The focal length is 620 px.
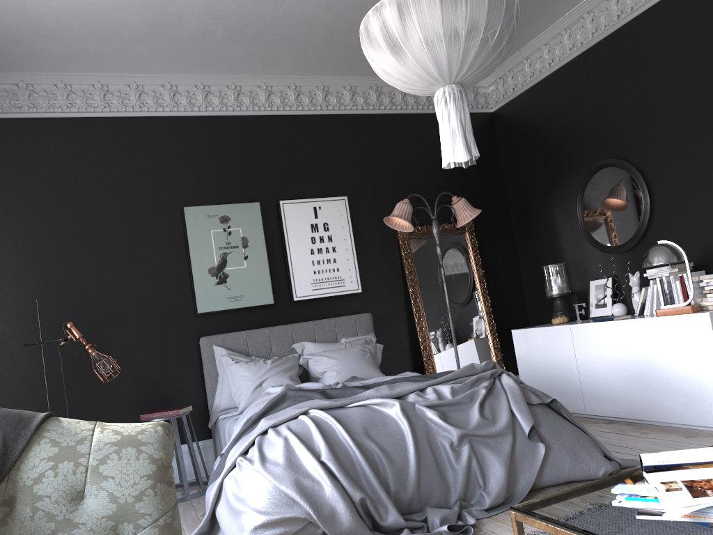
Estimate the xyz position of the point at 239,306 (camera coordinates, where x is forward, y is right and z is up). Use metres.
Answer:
(6.11, -1.16, -0.27)

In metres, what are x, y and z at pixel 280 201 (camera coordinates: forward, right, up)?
(6.40, -0.79, 0.81)

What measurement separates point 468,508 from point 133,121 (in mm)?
4721

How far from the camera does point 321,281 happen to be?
6455 millimetres

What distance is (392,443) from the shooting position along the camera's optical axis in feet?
11.8

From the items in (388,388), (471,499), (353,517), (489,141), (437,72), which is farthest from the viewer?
(489,141)

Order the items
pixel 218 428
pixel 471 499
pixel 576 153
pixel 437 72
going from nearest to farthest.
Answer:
pixel 437 72, pixel 471 499, pixel 218 428, pixel 576 153

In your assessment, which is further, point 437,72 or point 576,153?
point 576,153

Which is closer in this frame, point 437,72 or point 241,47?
point 437,72

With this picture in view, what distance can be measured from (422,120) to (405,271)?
184cm

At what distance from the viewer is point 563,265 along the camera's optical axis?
6.54 metres

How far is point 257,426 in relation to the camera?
386 centimetres

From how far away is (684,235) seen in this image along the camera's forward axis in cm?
531

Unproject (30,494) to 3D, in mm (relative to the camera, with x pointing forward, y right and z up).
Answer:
(1770, -933, -616)

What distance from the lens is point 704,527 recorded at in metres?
1.46

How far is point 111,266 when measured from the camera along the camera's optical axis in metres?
5.77

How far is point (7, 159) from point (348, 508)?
14.8 ft

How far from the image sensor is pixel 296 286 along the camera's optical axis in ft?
20.8

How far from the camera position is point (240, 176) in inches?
250

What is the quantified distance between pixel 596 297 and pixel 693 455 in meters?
4.92

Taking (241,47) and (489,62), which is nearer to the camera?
(489,62)

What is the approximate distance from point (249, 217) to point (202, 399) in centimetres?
185

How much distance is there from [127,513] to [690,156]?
5127 millimetres
